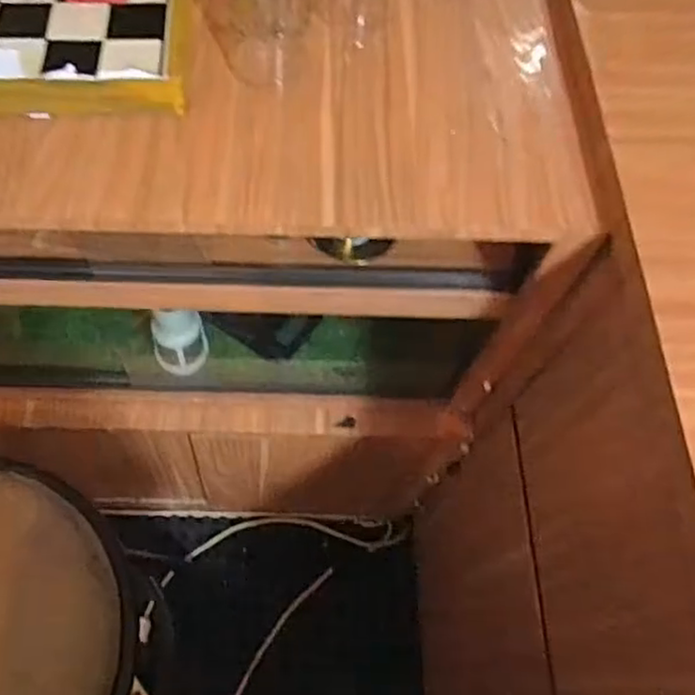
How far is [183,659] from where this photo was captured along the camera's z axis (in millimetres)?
1346

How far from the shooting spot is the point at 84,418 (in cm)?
98.6

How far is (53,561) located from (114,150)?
1.395 feet

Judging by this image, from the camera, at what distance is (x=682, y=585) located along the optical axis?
540 millimetres

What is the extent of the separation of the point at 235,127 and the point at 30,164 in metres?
0.209

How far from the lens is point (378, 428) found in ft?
3.469

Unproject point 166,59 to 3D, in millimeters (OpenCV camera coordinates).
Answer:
(-183, -281, 648)

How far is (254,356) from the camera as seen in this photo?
1050 millimetres

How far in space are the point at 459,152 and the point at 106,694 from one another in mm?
640

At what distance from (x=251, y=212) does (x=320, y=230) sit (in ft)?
0.222

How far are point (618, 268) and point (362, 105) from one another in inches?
11.62

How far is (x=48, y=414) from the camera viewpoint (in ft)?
3.282

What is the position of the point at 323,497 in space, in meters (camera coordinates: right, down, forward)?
(-0.066, 0.322, 1.435)

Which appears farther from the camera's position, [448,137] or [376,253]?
[376,253]

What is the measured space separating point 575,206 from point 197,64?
1.348ft

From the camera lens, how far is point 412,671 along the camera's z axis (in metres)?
1.331

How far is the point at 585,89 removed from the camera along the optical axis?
28.30 inches

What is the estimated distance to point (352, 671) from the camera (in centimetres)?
133.0

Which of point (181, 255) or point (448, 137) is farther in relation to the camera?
point (181, 255)

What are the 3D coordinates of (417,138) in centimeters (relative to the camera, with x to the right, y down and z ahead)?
(6.1, -20.8, 69.9)
